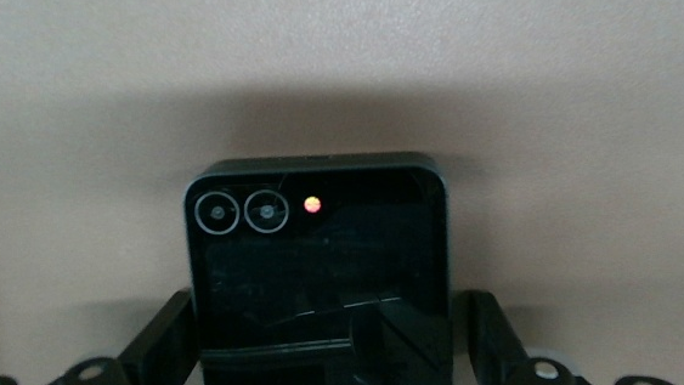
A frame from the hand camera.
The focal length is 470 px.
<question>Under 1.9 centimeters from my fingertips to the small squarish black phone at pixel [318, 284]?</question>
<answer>no</answer>
